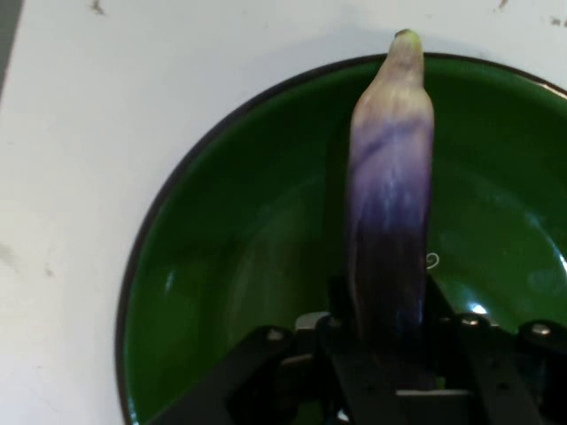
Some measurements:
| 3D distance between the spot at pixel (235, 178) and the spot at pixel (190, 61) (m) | 0.068 |
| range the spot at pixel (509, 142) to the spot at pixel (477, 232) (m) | 0.039 |
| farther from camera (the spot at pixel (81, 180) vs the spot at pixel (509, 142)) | spot at pixel (81, 180) |
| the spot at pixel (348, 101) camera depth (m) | 0.221 |
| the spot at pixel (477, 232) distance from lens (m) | 0.228 |
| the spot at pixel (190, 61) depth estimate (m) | 0.257 |
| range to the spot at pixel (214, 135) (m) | 0.219 |
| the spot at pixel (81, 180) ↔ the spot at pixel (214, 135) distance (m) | 0.080 |
